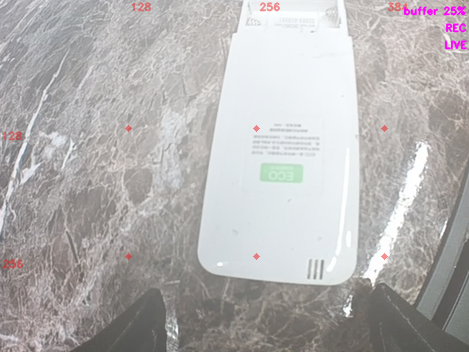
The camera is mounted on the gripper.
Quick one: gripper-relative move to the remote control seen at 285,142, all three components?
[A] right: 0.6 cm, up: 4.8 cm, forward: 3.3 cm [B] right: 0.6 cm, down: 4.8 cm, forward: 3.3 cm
A
